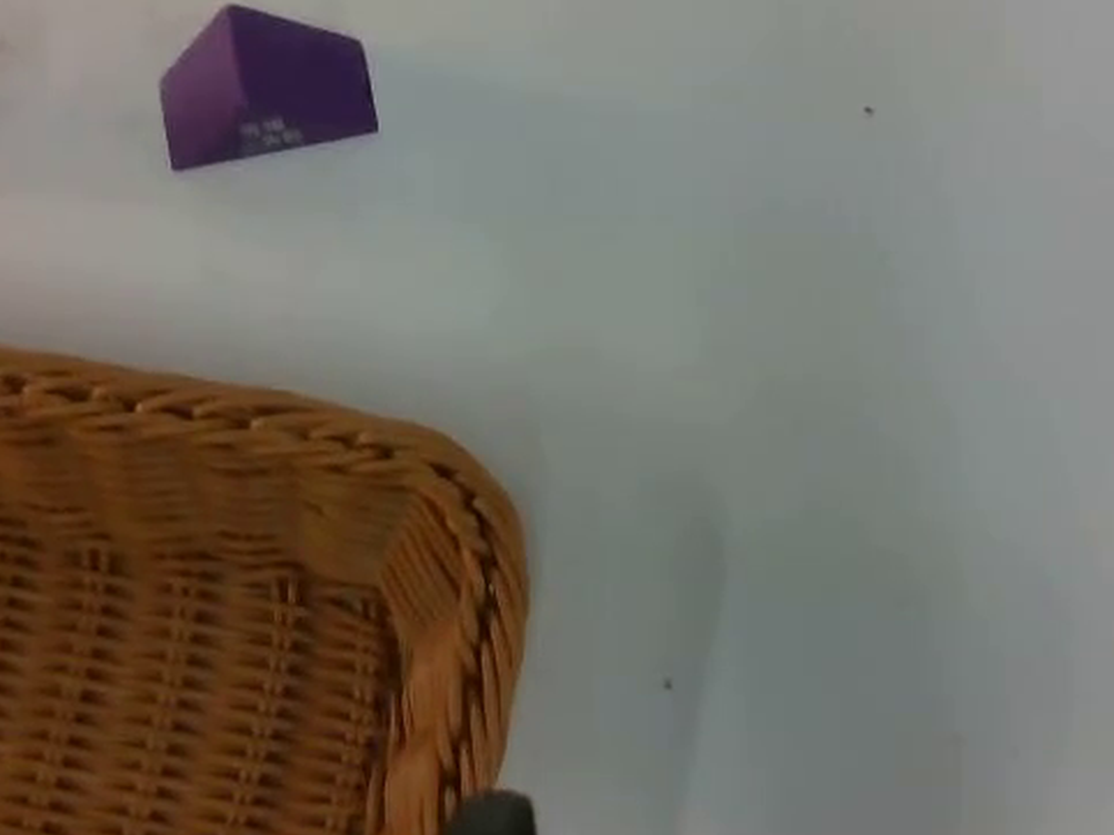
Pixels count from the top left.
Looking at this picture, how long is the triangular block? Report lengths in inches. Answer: Around 2.3 in
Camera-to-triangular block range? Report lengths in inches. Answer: Around 14.6 in
